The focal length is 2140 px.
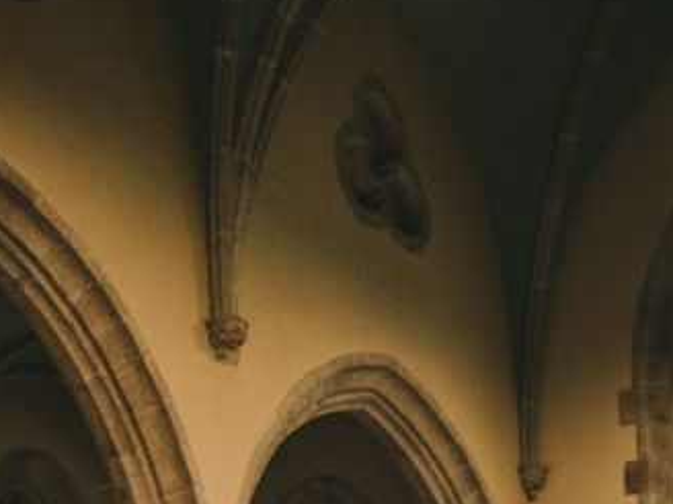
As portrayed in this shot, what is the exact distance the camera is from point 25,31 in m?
11.3

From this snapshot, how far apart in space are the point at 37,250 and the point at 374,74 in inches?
169

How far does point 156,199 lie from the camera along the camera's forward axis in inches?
477

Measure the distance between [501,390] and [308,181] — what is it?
2743 mm

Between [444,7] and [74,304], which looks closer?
[74,304]

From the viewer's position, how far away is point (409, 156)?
15.1 m

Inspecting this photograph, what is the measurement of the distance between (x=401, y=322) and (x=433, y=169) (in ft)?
4.78

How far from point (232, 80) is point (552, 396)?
4387 millimetres

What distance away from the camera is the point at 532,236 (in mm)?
15721

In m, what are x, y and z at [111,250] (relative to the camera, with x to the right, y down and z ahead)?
(-1.23, -0.01, 11.65)

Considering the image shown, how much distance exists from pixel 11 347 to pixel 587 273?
428 cm

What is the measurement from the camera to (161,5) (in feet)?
40.9

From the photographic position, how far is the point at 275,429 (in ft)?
41.6

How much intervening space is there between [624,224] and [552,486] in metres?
1.96

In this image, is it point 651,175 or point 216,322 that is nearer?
point 216,322

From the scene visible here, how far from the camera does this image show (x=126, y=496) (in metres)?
11.6

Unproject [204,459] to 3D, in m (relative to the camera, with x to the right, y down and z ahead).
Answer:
(-0.74, 1.17, 11.91)

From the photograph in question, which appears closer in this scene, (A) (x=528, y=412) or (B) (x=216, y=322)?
(B) (x=216, y=322)

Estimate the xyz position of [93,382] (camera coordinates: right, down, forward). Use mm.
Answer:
(-1320, 707, 11543)

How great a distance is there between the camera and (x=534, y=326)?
15.7 meters

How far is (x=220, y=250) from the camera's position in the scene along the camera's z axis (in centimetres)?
1235
